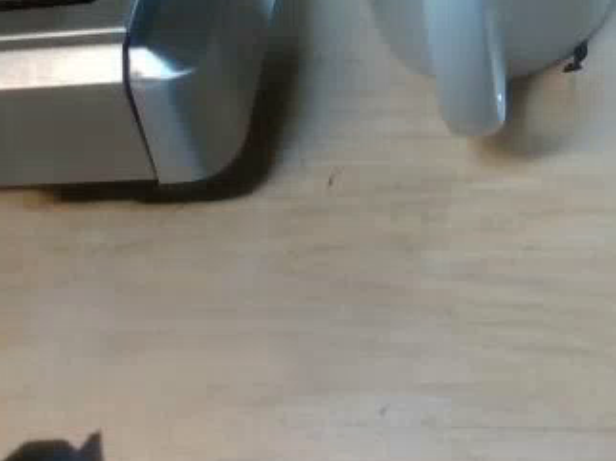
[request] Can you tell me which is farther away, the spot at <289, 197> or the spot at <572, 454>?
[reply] The spot at <289, 197>.
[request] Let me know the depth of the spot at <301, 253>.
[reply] 13.6 inches.
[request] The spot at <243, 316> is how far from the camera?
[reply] 13.3 inches.
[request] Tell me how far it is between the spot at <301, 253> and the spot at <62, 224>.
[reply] 3.2 inches.
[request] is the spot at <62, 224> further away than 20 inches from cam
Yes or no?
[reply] No.
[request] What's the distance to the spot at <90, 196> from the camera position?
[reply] 15.0 inches.
